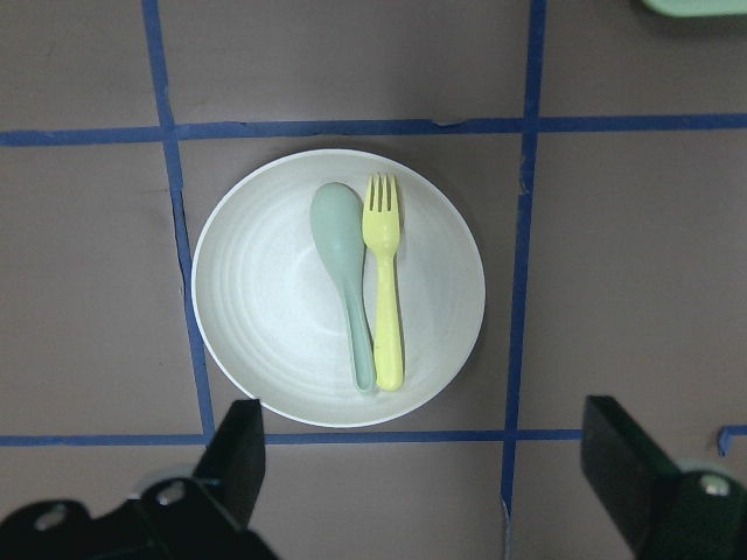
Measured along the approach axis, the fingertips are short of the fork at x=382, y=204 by 21 cm.
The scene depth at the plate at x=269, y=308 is 40 cm.
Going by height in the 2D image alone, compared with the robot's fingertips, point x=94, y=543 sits lower.
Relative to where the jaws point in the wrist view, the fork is 4 cm up.
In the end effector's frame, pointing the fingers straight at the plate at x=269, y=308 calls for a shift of 10 cm to the left and 3 cm down.
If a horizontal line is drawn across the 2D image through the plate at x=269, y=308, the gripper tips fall below it.
